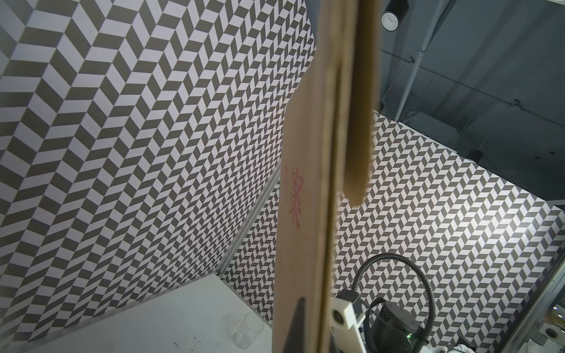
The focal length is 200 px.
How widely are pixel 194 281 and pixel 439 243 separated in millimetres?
903

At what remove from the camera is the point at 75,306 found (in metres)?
0.441

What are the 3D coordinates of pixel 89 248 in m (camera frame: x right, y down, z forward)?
(-0.428, 0.117, 0.404)

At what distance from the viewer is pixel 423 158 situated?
2.423 ft

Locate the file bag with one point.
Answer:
(305, 213)

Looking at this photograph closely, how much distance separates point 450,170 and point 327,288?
0.845 metres

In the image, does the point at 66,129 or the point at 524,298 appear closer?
the point at 66,129

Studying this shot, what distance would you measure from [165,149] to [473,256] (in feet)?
3.169

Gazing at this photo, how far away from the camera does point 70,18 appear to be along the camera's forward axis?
24.5 centimetres

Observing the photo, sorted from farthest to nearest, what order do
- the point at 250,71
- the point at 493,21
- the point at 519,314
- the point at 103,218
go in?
the point at 493,21
the point at 519,314
the point at 250,71
the point at 103,218

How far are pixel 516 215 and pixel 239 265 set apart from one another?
104.0 cm

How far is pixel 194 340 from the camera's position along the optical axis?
1.872ft

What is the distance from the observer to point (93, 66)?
280 mm

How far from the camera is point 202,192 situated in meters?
0.582

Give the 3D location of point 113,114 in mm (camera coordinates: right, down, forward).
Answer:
(-304, -113, 326)

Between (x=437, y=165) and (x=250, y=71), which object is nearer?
(x=250, y=71)

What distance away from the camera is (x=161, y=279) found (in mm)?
620

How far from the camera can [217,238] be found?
2.529ft
